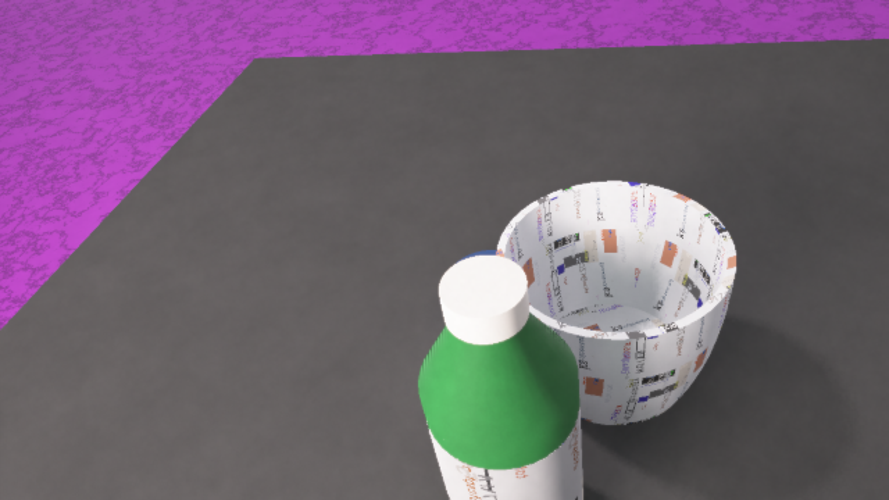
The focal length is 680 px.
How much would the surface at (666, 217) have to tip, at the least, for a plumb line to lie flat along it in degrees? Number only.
2

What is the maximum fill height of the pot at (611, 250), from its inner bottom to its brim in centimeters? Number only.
8.3

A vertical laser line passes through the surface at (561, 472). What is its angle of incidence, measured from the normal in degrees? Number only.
90

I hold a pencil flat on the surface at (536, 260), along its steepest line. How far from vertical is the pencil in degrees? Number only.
7

